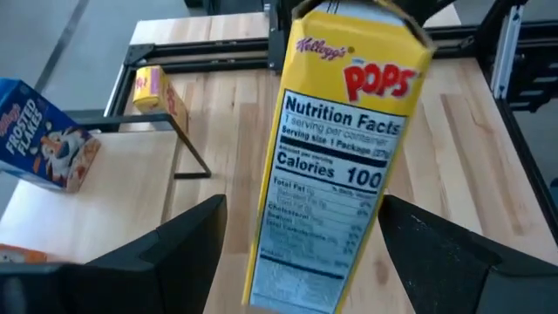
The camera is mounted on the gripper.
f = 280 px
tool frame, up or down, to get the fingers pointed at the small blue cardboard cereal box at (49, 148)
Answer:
In the gripper frame, the vertical direction toward the small blue cardboard cereal box at (49, 148) is down.
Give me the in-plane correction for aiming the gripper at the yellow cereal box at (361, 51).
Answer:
You'd go 1.1 centimetres to the right and 5.7 centimetres up.
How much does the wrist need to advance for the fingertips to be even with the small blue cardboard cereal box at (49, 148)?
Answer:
18.4 centimetres from the fingertips.
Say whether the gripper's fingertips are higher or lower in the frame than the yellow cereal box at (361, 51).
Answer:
In the frame, the gripper's fingertips appear lower than the yellow cereal box at (361, 51).
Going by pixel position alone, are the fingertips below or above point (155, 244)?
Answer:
The fingertips appear above point (155, 244) in the image.
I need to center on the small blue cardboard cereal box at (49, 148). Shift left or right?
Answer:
Hmm, left.
